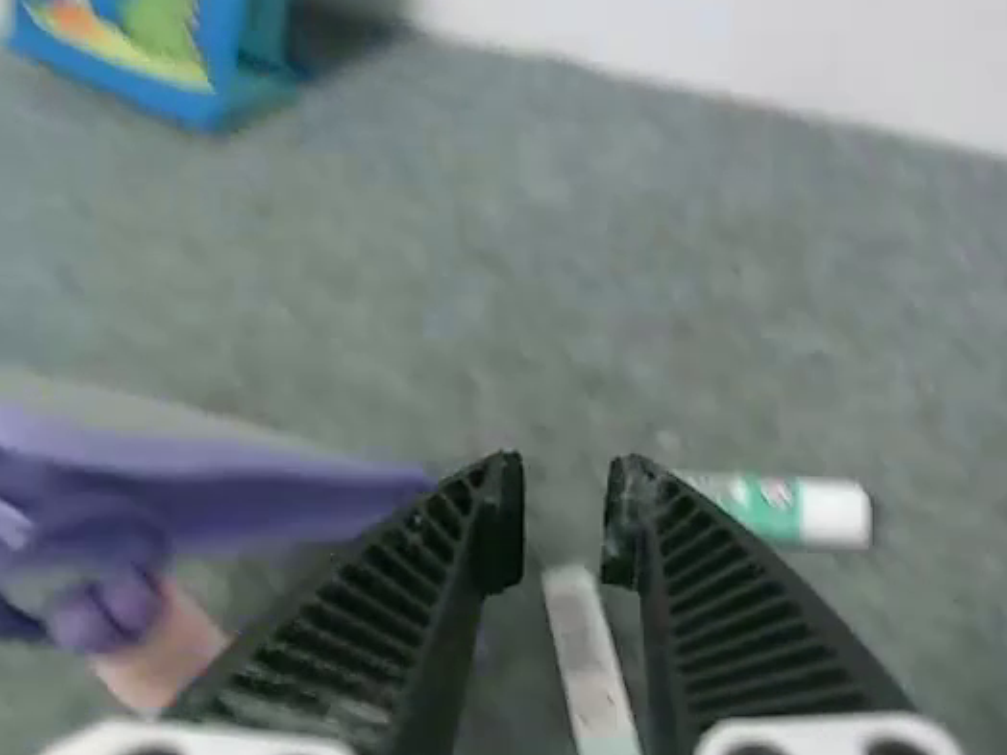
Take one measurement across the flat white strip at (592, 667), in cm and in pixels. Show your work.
Actual size ≈ 1.7 cm
Opposite edges: (561, 675), (619, 662)
Size in the image = √((619 − 561)² + (675 − 662)²) = 59 px
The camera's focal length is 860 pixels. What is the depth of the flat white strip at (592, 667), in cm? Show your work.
Depth = focal length × actual size / size in the image = 860 × 1.7 / 59 = 24.8 cm
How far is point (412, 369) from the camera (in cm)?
35.8
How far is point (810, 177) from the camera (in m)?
0.43
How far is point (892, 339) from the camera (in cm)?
35.6
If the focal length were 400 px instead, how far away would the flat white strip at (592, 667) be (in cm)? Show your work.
Depth = focal length × actual size / size in the image = 400 × 1.7 / 59 = 11.5 cm
